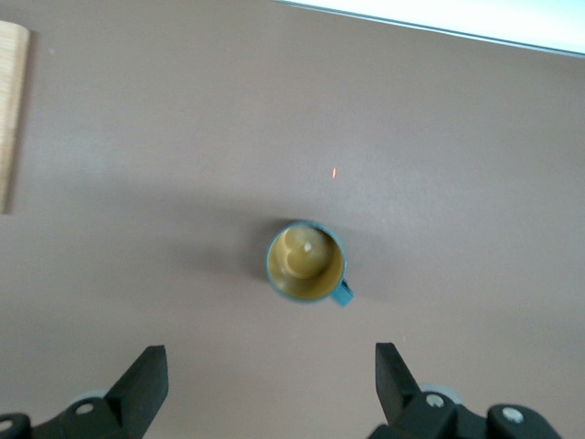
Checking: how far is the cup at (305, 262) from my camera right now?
0.447 meters
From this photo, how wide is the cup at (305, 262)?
0.097 meters
